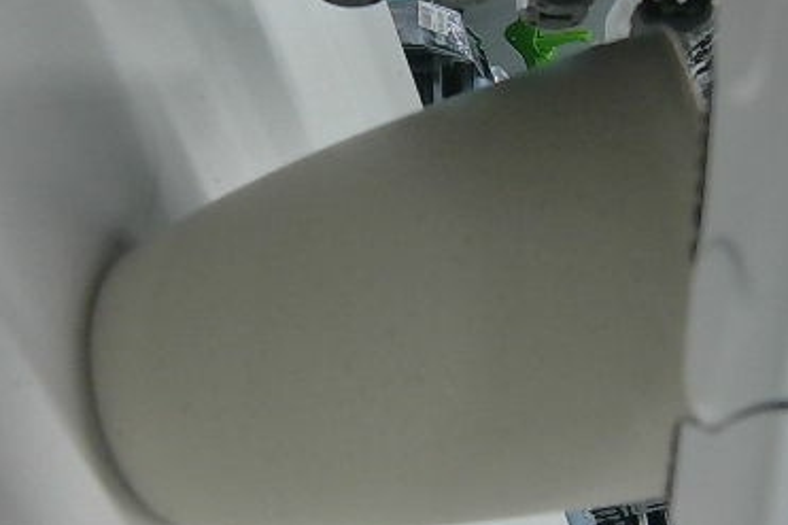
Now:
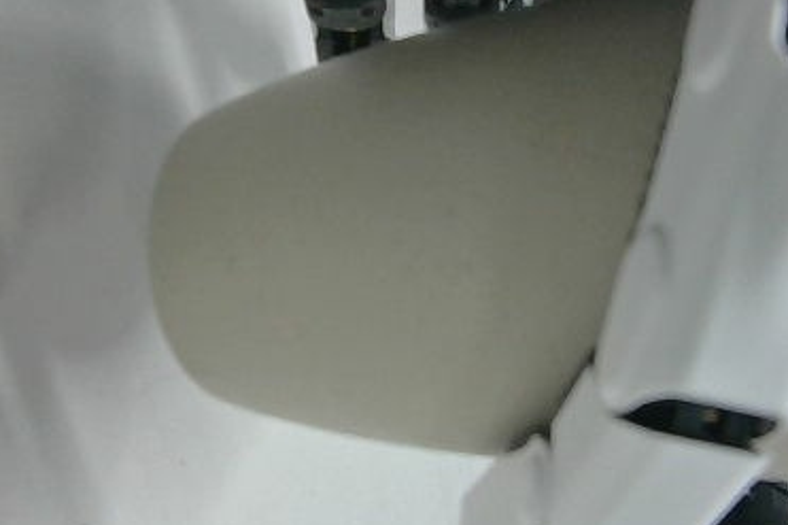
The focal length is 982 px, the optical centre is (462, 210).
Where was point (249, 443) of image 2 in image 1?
out of view
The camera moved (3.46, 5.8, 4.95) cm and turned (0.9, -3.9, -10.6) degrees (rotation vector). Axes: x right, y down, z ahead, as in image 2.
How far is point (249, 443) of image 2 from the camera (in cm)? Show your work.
Same point in image 1: out of view, so can't triangulate
Depth ≈ 24.5 cm
